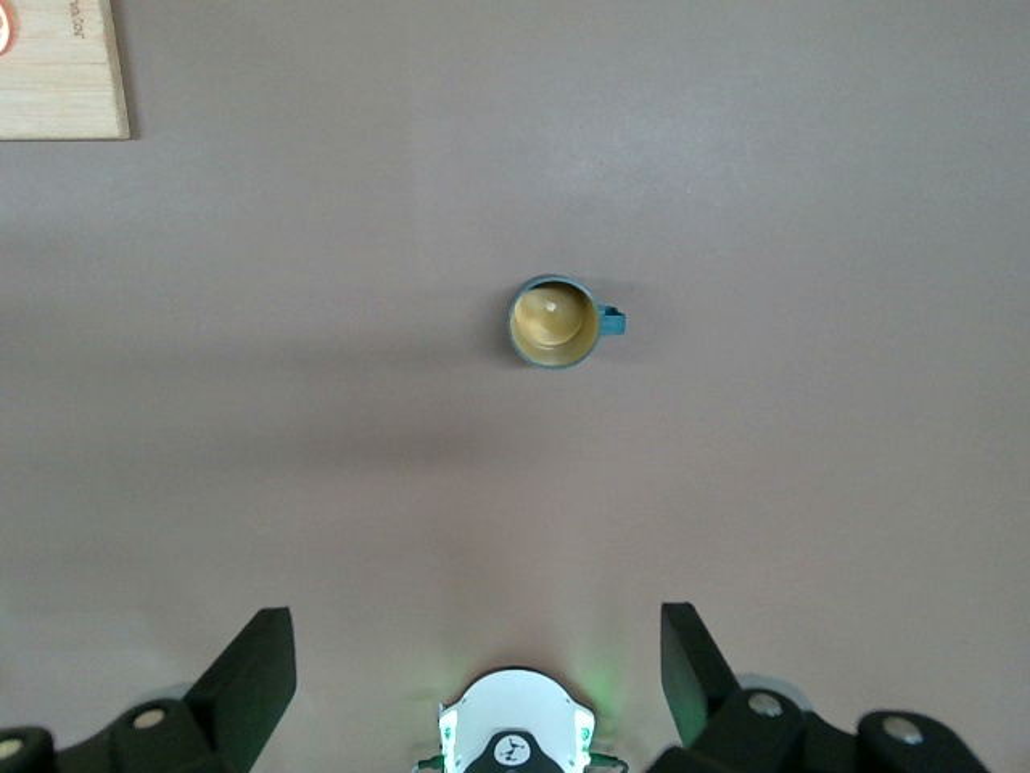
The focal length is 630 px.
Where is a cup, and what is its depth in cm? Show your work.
Location: (556, 321)
Edge pixels: (533, 364), (586, 289)
Apparent span = √((586 - 533)² + (364 - 289)²) = 92 px
True span ≈ 9.0 cm
Depth = focal length · true span / apparent span = 630 · 9.0 / 92 = 61.6 cm
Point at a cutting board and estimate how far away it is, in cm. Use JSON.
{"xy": [61, 92], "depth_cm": 58.6}
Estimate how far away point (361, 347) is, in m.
0.651
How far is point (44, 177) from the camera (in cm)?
61.2
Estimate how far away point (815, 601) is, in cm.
71.5
